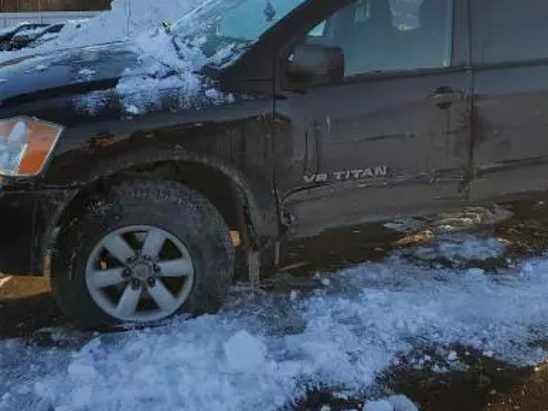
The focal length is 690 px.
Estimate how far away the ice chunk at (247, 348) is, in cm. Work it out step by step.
Edge pixels: (223, 350), (267, 350)
True span ≈ 20.8 cm
Span in pixels = 267 - 223 = 44 px
Depth = focal length · true span / span in pixels = 690 · 20.8 / 44 = 326.2 cm
